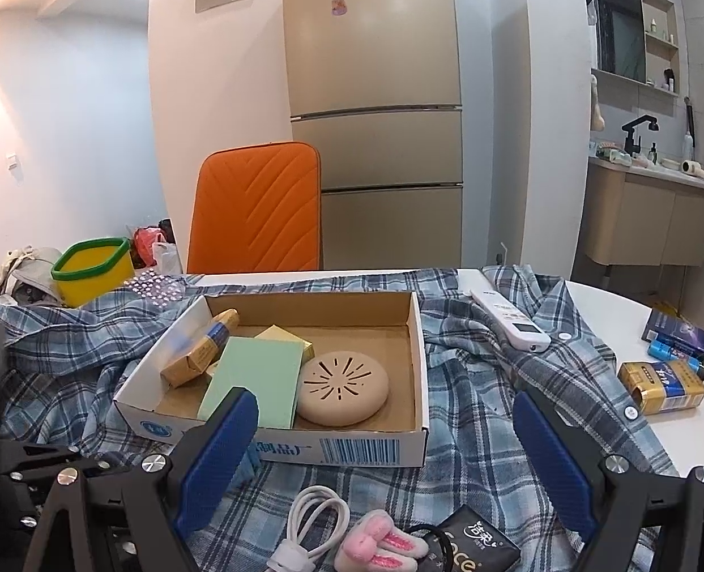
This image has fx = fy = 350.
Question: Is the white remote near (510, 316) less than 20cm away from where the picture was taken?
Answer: no

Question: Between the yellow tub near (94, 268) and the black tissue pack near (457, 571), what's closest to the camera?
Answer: the black tissue pack

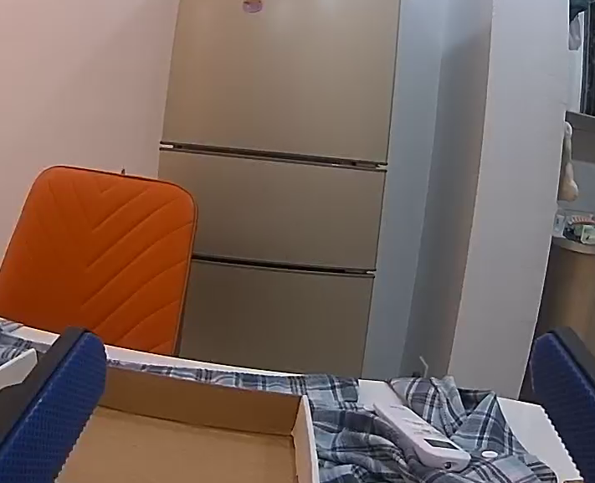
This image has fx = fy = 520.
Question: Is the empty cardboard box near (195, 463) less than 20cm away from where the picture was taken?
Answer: no

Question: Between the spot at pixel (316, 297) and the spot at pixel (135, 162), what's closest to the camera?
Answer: the spot at pixel (316, 297)

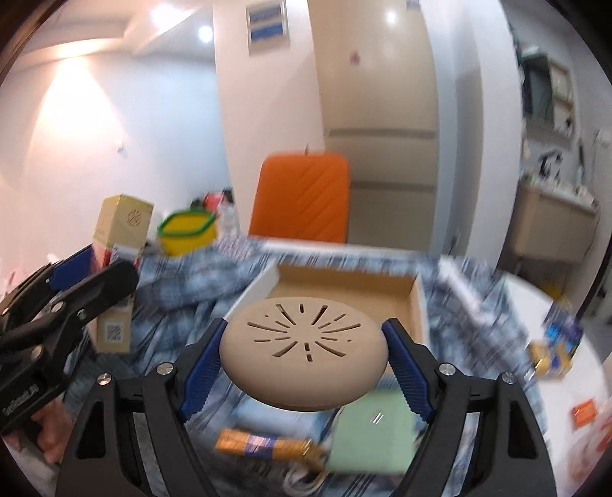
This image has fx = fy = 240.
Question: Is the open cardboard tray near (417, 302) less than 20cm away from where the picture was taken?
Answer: no

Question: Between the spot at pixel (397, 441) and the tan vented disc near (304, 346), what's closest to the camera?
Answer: the tan vented disc near (304, 346)

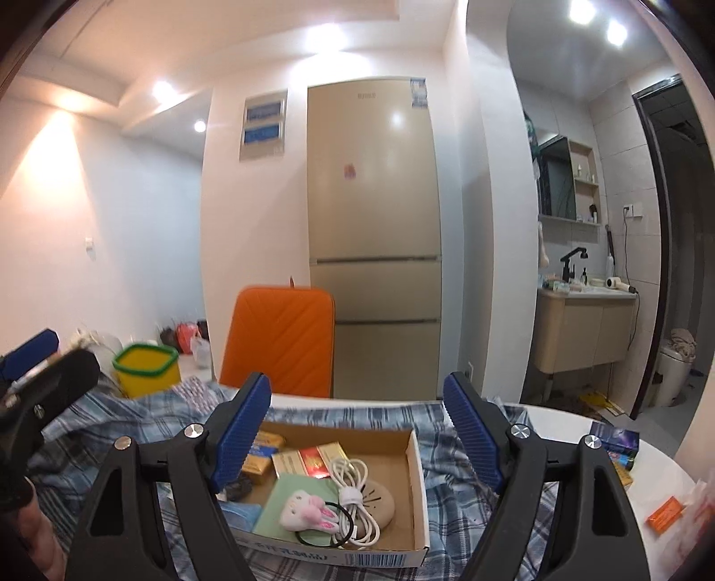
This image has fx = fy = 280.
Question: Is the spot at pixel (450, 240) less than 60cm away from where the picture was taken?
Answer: no

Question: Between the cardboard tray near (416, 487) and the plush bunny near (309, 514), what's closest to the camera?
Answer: the plush bunny

